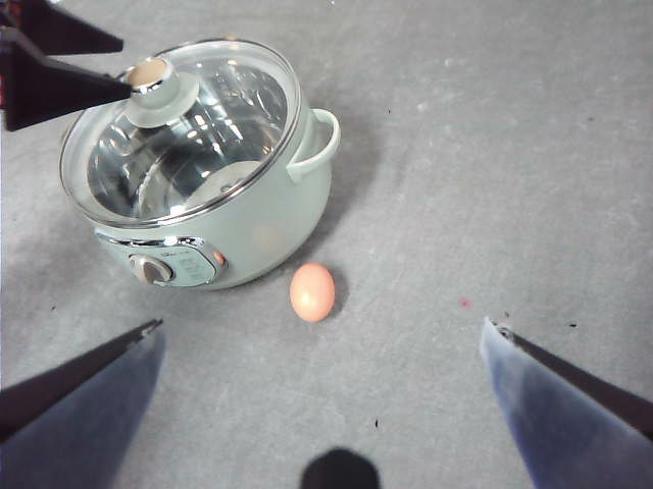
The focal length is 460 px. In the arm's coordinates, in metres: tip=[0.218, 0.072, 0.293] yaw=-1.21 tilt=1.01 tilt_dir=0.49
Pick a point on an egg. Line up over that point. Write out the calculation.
Egg: pixel (312, 290)
Going straight down, the gripper lands at: (403, 483)
Gap right in the image ≈ -0.067 m
Gap up in the image ≈ 0.152 m
Image right, in the arm's axes = (cos(yaw), sin(yaw)) = (cos(-1.21), sin(-1.21)) = (0.353, -0.936)
Image up, in the arm's axes = (-sin(yaw), cos(yaw)) = (0.936, 0.353)
Move = gap right · image right + gap up · image up = -0.067 · (0.353, -0.936) + 0.152 · (0.936, 0.353) = (0.119, 0.116) m
Goal = tip + move = (0.218, 0.072) + (0.119, 0.116) = (0.337, 0.188) m
Length of the move = √(0.119² + 0.116²) = 0.166 m
Lined up to begin with (within 0.02 m)? 0.166 ≥ 0.02, so no
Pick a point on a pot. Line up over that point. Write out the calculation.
Pot: pixel (219, 219)
Going straight down, the gripper lands at: (403, 483)
Gap right in the image ≈ -0.128 m
Gap up in the image ≈ 0.182 m
Image right, in the arm's axes = (cos(yaw), sin(yaw)) = (cos(-1.21), sin(-1.21)) = (0.353, -0.936)
Image up, in the arm's axes = (-sin(yaw), cos(yaw)) = (0.936, 0.353)
Move = gap right · image right + gap up · image up = -0.128 · (0.353, -0.936) + 0.182 · (0.936, 0.353) = (0.125, 0.184) m
Goal = tip + move = (0.218, 0.072) + (0.125, 0.184) = (0.343, 0.256) m
Length of the move = √(0.125² + 0.184²) = 0.222 m
Lined up to begin with (within 0.02 m)? 0.222 ≥ 0.02, so no
